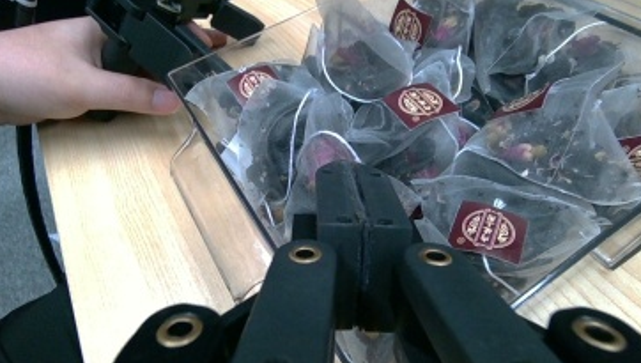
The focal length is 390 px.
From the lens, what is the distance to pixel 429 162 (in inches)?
5.31

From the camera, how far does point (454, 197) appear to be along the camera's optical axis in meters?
0.126

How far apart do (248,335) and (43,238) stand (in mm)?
465

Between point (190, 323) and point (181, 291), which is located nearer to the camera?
point (190, 323)

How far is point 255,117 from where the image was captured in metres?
0.146

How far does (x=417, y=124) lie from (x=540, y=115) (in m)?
0.038

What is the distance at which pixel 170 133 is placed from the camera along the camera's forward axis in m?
0.280

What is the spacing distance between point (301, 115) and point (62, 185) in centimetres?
20.7

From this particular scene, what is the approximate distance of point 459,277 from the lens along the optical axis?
0.068 m

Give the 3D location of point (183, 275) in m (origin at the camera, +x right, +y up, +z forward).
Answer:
(-0.075, -0.052, 0.210)

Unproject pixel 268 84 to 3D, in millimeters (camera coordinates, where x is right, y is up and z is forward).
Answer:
(-21, 39, 154)

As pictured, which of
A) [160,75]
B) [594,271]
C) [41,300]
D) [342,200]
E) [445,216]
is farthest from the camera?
[41,300]

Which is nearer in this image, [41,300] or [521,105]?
[521,105]

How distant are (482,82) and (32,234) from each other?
3.904ft

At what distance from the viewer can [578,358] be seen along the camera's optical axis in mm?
53

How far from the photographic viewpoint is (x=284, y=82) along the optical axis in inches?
6.36

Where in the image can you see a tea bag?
[319, 158]

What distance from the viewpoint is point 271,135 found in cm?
14.2
